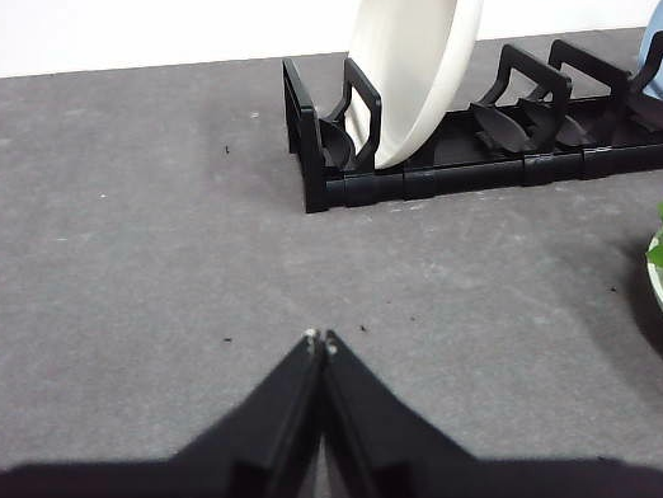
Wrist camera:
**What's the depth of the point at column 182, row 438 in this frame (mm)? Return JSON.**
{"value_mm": 257}

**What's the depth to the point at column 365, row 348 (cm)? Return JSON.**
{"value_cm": 29.9}

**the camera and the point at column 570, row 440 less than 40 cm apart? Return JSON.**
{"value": true}

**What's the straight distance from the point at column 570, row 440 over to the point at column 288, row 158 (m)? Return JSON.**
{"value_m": 0.321}

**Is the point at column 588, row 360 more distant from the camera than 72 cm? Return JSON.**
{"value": false}

